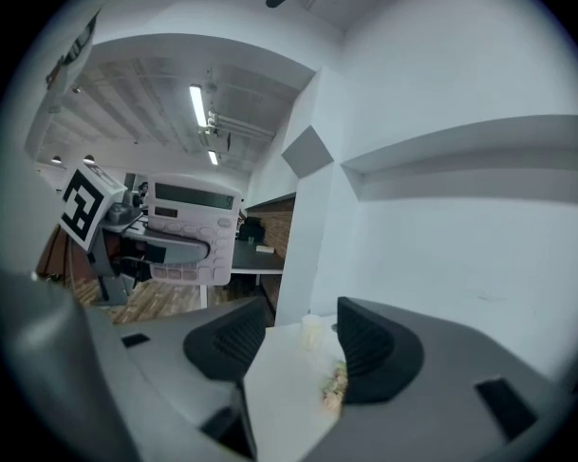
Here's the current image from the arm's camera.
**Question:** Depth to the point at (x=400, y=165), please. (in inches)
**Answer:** ~18.5 in

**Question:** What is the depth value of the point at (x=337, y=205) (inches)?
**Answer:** ~25.3 in

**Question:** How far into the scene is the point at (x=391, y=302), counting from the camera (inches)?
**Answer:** ~17.6 in

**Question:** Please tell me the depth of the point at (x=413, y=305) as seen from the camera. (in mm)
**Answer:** ~364 mm

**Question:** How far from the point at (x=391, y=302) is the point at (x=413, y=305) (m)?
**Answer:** ~0.091 m

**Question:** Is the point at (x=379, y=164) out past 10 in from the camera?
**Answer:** yes

